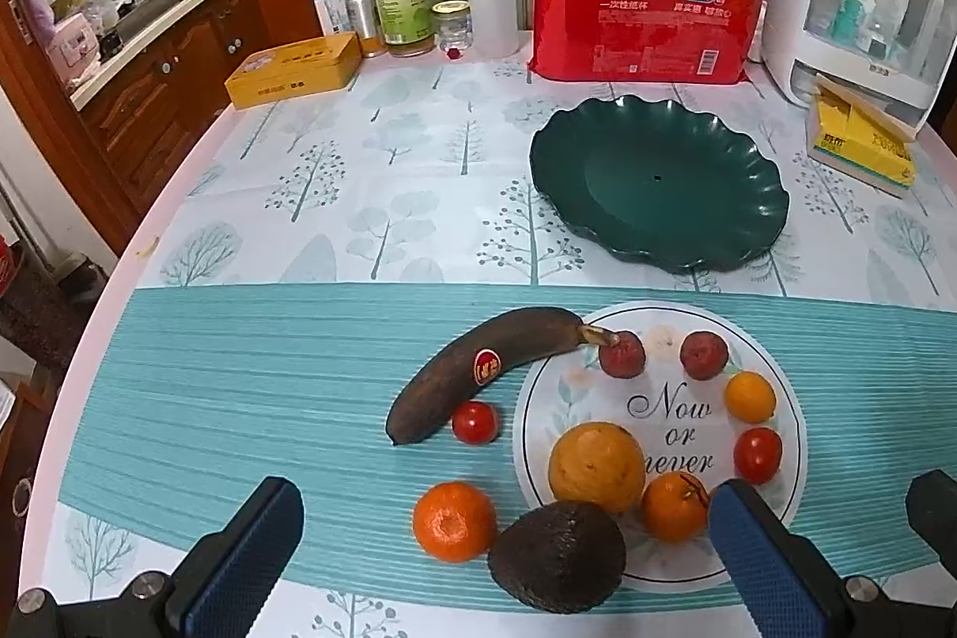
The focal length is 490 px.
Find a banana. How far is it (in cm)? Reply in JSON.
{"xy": [523, 335], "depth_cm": 30.6}
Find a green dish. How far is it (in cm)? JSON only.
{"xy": [671, 188], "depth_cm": 40.7}
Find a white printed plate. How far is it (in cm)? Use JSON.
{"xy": [676, 417], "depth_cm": 30.3}
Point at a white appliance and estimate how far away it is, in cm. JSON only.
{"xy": [839, 17], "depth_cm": 43.9}
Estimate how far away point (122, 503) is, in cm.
28.0
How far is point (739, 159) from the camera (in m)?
0.416
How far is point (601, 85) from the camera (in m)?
0.522
